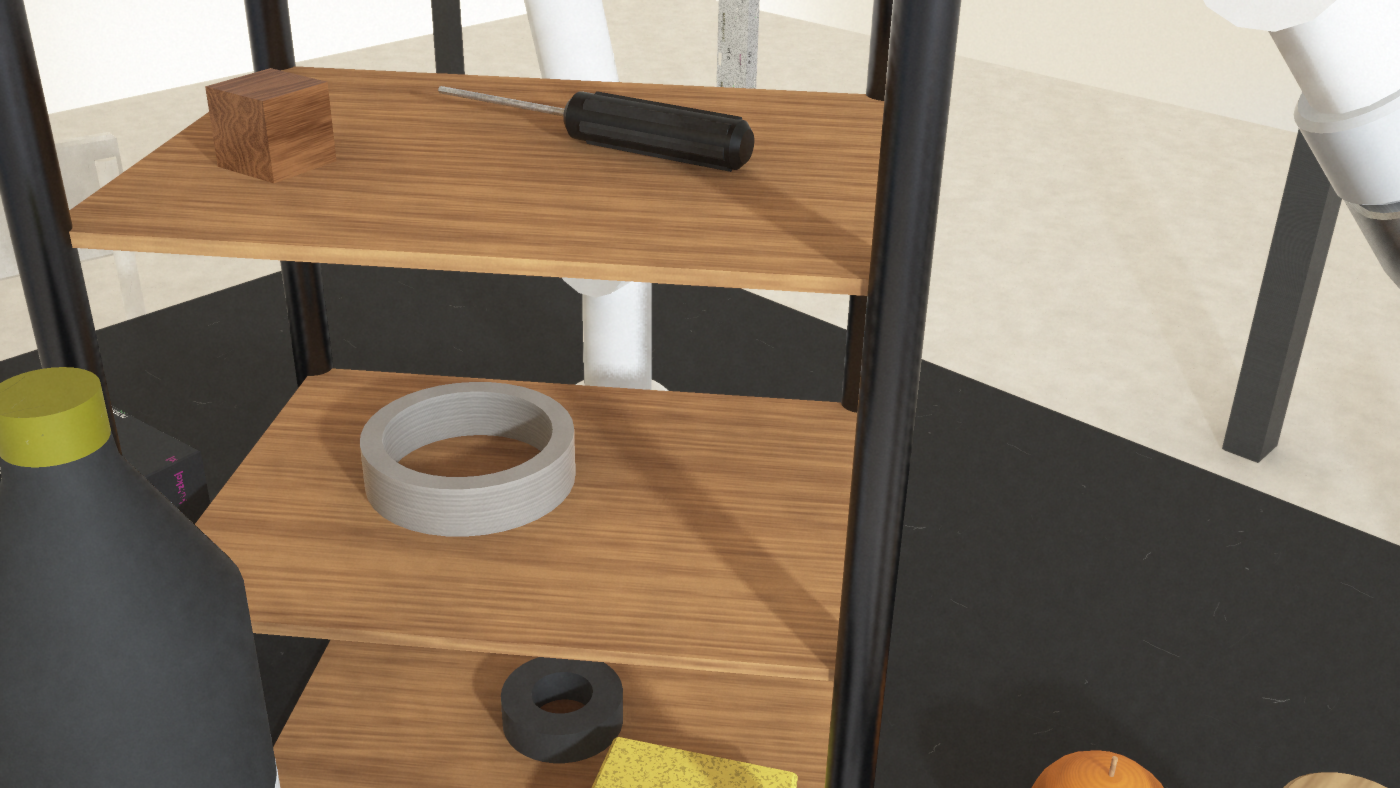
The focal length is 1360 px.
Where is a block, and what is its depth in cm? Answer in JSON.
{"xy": [271, 124], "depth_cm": 49.0}
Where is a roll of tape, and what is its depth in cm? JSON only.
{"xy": [472, 495], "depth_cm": 57.2}
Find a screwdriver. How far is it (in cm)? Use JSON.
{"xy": [645, 127], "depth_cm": 52.2}
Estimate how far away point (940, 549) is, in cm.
86.7
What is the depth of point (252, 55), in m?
0.629
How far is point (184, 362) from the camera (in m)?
1.070
